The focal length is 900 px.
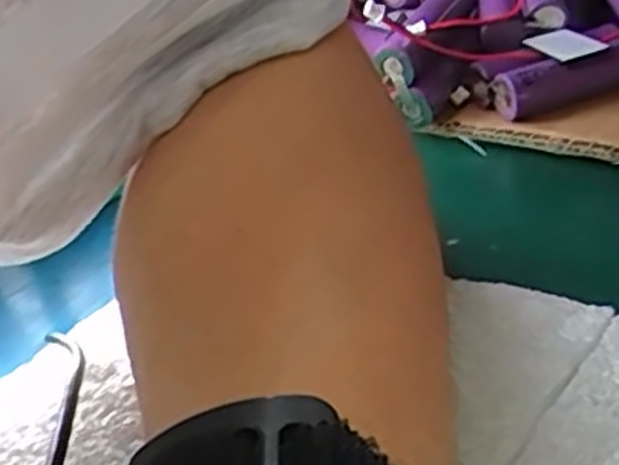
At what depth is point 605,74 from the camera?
36.0cm

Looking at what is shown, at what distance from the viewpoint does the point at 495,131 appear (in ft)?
1.133

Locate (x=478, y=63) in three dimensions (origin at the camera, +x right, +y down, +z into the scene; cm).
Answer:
(6.5, -6.5, 34.6)

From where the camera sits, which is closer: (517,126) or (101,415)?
(101,415)

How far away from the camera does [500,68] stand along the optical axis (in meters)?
0.340

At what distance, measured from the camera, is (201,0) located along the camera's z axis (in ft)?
0.678

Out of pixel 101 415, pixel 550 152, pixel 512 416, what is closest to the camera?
pixel 512 416

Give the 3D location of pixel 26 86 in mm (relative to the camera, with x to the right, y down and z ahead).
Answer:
(-61, -31, 198)

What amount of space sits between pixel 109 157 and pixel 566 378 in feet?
0.398

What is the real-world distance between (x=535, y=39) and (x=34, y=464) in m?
0.254

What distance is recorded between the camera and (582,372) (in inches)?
8.06

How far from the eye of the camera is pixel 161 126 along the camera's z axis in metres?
0.221

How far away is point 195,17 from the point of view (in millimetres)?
210

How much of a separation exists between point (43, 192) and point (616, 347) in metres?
0.146

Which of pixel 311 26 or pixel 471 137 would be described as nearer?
pixel 311 26

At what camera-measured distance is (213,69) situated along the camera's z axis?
216 mm

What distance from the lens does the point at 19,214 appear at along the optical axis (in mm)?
229

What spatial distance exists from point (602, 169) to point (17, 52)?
0.212 meters

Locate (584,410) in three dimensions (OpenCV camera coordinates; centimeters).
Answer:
(6.1, 3.9, 19.5)

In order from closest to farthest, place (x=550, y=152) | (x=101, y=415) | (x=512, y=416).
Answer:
(x=512, y=416) → (x=101, y=415) → (x=550, y=152)

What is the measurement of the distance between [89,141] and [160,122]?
0.060 feet

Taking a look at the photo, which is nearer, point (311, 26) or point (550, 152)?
point (311, 26)
